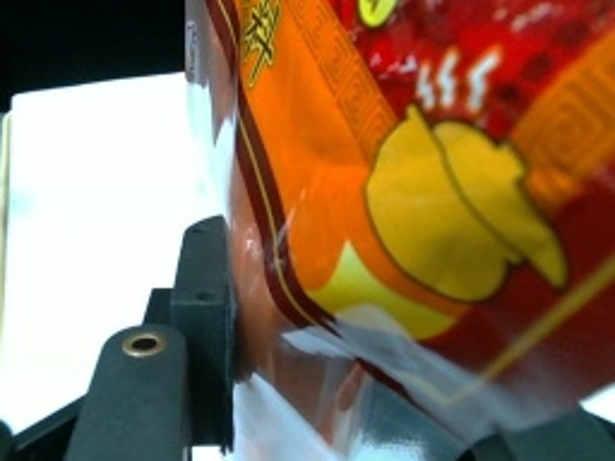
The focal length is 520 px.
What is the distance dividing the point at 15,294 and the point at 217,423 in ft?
1.037

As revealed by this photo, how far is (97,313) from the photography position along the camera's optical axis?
334 millimetres

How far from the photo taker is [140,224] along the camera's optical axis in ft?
1.284

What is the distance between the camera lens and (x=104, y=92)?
1.656ft

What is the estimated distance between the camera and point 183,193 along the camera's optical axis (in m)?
0.420

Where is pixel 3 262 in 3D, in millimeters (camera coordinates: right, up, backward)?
(-221, -24, -355)

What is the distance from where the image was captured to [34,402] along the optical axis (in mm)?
288

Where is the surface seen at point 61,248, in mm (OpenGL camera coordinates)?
(-182, -14, -366)

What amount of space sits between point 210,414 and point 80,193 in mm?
373

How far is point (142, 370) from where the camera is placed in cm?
6.5

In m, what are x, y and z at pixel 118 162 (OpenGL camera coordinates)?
(-0.165, 0.060, -0.437)

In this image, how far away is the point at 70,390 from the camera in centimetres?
29.6

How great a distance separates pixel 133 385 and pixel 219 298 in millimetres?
21

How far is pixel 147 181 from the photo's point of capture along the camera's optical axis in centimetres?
42.4

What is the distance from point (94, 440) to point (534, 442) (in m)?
0.047

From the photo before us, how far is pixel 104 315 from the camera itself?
0.333m

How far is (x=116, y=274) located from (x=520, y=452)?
0.337m

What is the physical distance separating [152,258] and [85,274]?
49 mm
